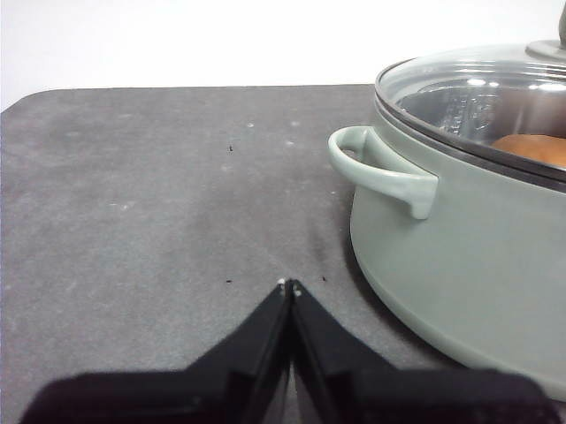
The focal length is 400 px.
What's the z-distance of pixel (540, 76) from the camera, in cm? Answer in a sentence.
Pixel (540, 76) has a depth from the camera of 32.5 cm.
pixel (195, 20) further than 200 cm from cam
Nope.
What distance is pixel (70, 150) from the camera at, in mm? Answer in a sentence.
Along the camera's viewing axis, pixel (70, 150) is 501 mm out.
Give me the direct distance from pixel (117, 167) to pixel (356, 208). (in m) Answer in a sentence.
The vector from pixel (117, 167) to pixel (356, 208) has a length of 0.306 m.
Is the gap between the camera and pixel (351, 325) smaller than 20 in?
Yep.
